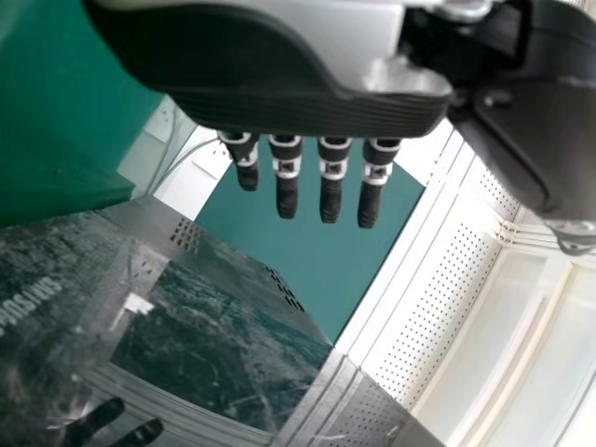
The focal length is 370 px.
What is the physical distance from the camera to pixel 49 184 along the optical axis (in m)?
0.212

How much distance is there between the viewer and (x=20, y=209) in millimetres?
177

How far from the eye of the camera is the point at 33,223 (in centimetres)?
18.1

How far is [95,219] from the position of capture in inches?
10.65
